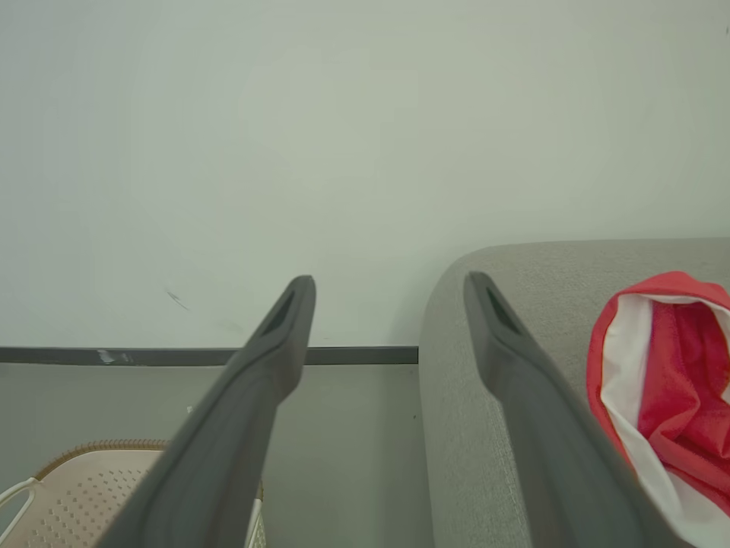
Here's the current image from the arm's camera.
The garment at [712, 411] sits 187 mm from the camera.
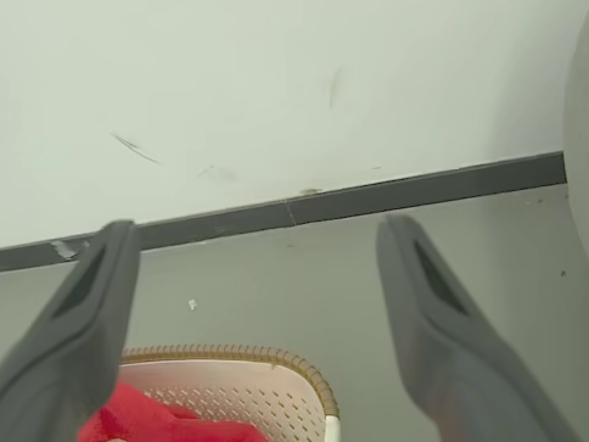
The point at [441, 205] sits 718 mm from the camera.
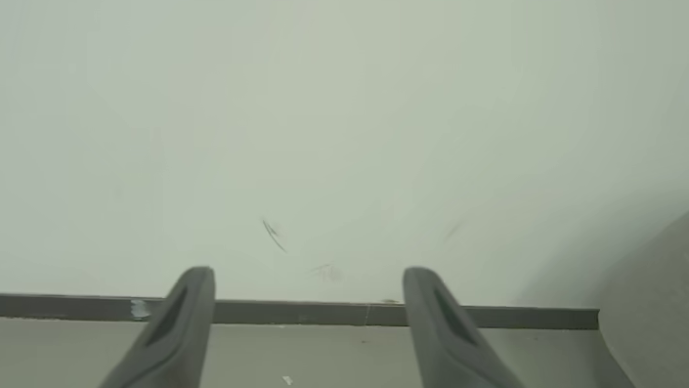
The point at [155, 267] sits 661 mm from the camera.
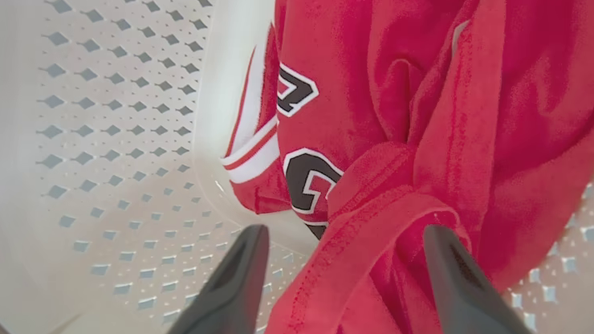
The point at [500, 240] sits 140 mm from the camera.
